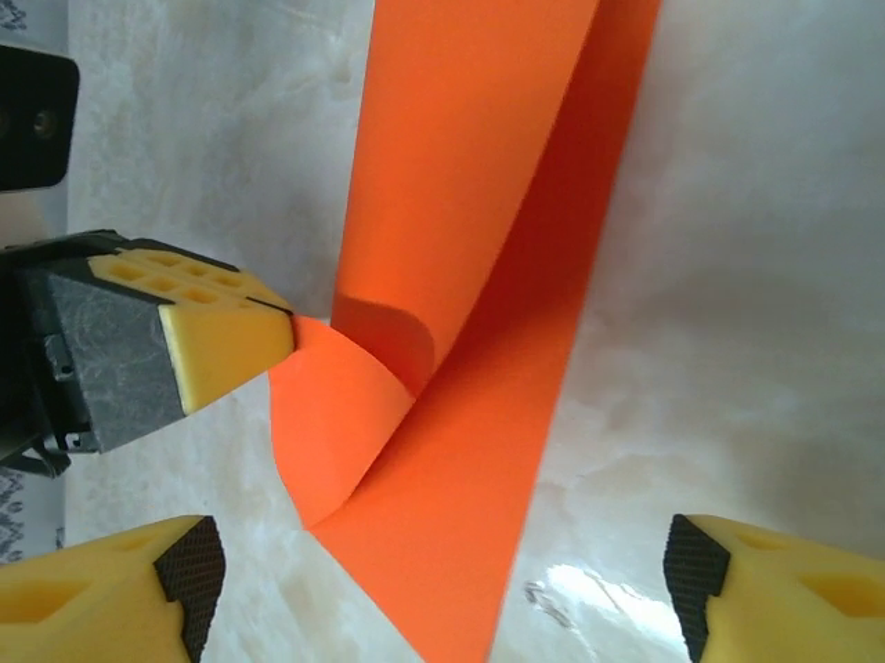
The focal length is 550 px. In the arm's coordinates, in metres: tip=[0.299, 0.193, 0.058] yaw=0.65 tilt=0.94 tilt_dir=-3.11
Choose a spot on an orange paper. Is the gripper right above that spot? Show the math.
Orange paper: pixel (412, 406)
Going straight down, the gripper lands at: (599, 494)
Offset right in the picture ≈ -0.064 m
Offset up in the picture ≈ 0.017 m
Picture right, in the arm's axes = (cos(yaw), sin(yaw)) = (cos(0.65), sin(0.65)) = (0.796, 0.605)
Picture up, in the arm's axes = (-sin(yaw), cos(yaw)) = (-0.605, 0.796)
Move = offset right × picture right + offset up × picture up = -0.064 × (0.796, 0.605) + 0.017 × (-0.605, 0.796) = (-0.061, -0.025) m
New position = tip + move = (0.299, 0.193) + (-0.061, -0.025) = (0.238, 0.168) m
Distance to move = √((-0.061)² + (-0.025)²) = 0.066 m
Lined up (within 0.02 m)? 0.066 ≥ 0.02, so no
